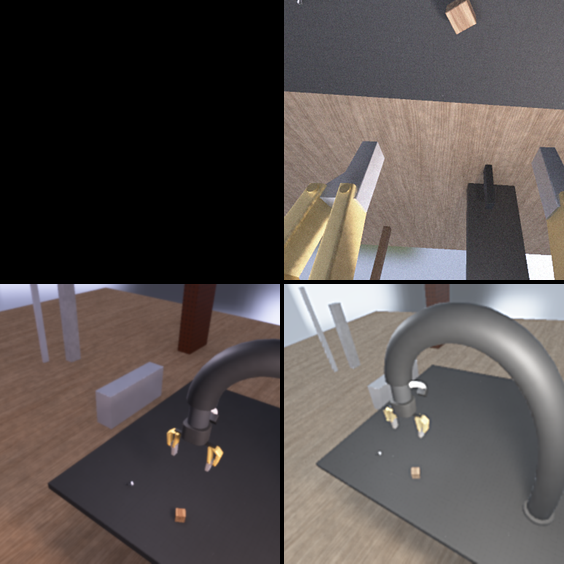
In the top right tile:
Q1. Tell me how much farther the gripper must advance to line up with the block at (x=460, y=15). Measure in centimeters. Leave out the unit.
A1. 21.3

